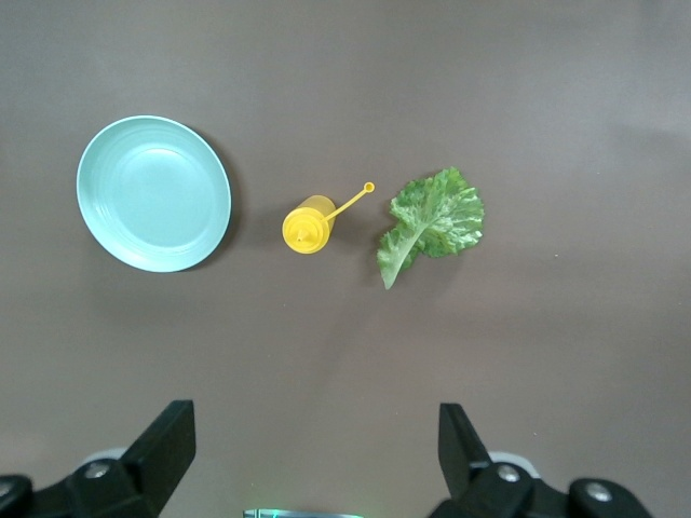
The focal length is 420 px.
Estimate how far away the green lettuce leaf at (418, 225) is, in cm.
54.7
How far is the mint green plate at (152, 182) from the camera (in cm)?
51.3
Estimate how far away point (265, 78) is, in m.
0.518
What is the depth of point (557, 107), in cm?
52.2
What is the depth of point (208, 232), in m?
0.552
